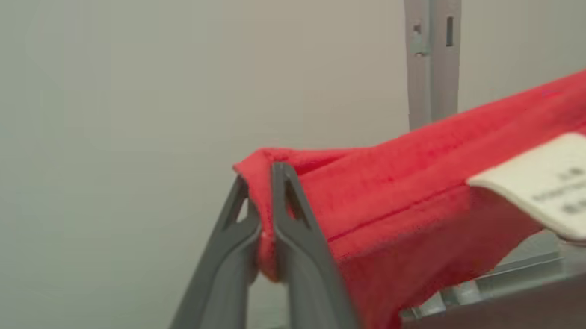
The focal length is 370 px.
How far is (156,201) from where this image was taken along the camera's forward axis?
450 millimetres

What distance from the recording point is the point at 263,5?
0.39m

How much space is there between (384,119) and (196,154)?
0.23m

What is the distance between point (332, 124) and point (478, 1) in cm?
21.2

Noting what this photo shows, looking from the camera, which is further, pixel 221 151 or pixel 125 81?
pixel 221 151

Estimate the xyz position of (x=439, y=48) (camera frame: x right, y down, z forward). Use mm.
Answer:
(170, -136, 435)

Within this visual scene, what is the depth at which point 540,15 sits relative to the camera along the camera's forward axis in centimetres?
44.0

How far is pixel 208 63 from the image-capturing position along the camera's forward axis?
398 millimetres

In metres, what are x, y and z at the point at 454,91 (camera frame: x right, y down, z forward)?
(0.197, -0.091, 0.461)

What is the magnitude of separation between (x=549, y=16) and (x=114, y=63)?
0.51 meters

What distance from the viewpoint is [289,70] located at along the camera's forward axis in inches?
16.34

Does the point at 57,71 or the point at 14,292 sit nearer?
the point at 57,71

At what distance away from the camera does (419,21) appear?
41.9 centimetres

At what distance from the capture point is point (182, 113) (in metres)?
0.41

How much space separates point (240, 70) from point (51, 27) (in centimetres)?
21.0

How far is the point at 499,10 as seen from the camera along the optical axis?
1.412ft
